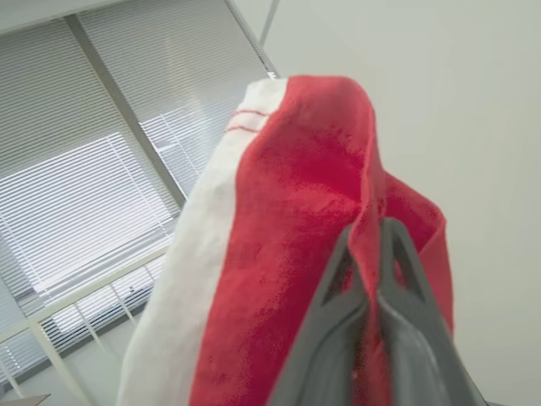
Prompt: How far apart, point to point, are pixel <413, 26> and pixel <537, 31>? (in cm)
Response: I'd say 21.1 cm.

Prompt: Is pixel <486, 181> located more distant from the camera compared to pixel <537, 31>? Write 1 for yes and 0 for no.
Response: 1

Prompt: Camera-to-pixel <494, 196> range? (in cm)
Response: The depth is 69.3 cm.

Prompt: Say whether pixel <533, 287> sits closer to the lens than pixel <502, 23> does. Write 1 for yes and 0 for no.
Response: 0

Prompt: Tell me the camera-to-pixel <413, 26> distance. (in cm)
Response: Pixel <413, 26> sits about 66.4 cm away.

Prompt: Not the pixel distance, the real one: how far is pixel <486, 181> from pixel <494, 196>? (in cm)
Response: Straight line: 3.0 cm.

